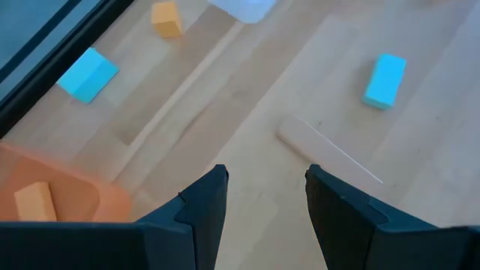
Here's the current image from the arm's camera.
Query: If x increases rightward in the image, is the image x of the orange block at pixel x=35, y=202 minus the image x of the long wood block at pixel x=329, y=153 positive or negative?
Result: negative
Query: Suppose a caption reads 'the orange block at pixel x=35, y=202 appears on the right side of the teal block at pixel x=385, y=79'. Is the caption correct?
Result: no
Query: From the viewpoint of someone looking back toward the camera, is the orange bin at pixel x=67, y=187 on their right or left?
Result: right
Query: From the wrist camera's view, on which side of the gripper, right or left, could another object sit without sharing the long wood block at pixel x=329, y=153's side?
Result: left
